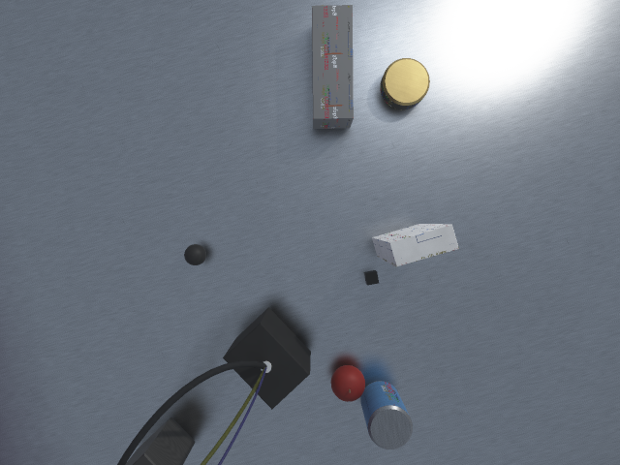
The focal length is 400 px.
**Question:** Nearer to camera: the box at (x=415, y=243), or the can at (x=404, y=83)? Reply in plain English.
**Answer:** It's the box.

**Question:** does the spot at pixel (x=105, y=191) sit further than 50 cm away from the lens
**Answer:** Yes

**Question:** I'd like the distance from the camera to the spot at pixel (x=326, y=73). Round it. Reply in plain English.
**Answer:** 68 cm from the camera.

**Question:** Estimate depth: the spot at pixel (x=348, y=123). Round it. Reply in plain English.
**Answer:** Its depth is about 71 cm.

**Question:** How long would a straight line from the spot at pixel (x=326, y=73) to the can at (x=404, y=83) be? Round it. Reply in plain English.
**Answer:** Estimated: 14 cm.

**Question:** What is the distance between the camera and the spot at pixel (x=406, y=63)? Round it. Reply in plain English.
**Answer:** About 71 cm from the camera.

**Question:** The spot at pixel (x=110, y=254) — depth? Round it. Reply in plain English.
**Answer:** The spot at pixel (x=110, y=254) sits about 76 cm away.

